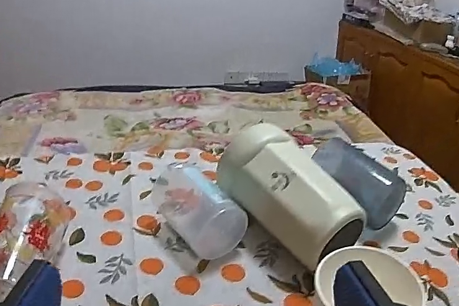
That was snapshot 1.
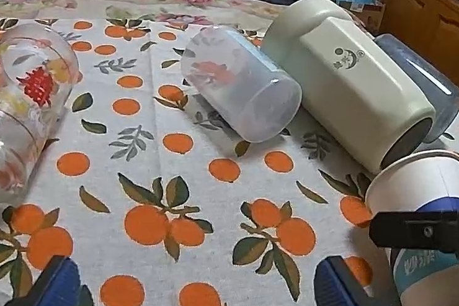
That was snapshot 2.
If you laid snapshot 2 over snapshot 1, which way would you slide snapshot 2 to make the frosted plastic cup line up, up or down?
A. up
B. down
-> B
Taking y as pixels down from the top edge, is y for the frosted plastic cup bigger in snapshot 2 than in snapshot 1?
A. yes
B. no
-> B
